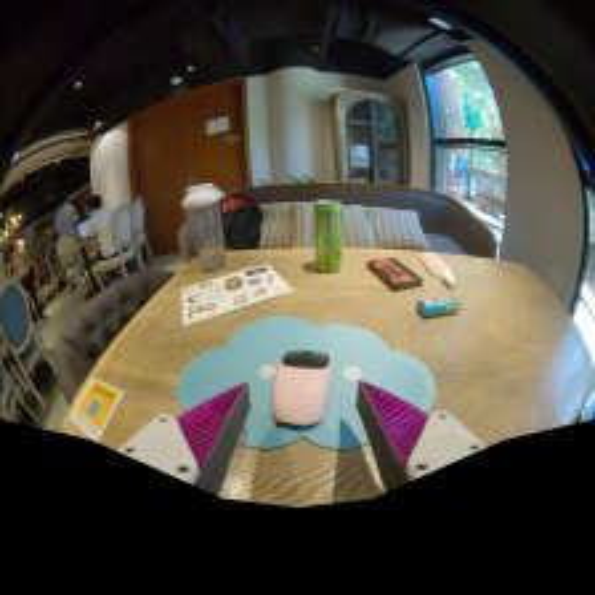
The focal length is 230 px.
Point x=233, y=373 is 0.0 cm above the table.
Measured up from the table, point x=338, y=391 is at 0.0 cm.
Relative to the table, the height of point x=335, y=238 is 8.0 cm.
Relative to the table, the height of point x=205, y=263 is 2.6 cm.
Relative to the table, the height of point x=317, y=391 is 3.2 cm.
